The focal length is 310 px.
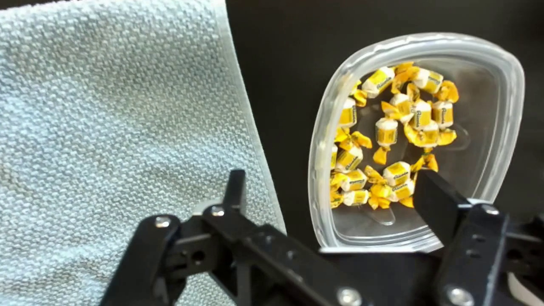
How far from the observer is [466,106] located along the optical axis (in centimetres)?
26.7

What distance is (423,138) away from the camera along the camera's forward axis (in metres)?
0.27

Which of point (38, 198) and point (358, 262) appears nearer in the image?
point (358, 262)

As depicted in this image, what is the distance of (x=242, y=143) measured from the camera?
0.763 ft

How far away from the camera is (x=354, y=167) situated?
0.26 meters

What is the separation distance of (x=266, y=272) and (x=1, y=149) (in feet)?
0.63

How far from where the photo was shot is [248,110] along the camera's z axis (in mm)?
222

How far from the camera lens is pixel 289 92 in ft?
0.78

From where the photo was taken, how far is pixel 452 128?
276 millimetres

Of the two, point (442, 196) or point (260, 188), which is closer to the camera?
point (442, 196)

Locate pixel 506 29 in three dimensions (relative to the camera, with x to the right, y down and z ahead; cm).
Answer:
(20.4, -11.0, 27.5)

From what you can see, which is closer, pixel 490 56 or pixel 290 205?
pixel 490 56

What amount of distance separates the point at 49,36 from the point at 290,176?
18.4cm

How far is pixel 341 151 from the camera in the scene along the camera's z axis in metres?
0.26

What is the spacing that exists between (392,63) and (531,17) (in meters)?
0.19

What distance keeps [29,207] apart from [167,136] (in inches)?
3.94

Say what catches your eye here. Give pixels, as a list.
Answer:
- bowl (316, 170)

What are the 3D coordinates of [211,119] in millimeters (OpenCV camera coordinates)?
(-44, -24, 219)
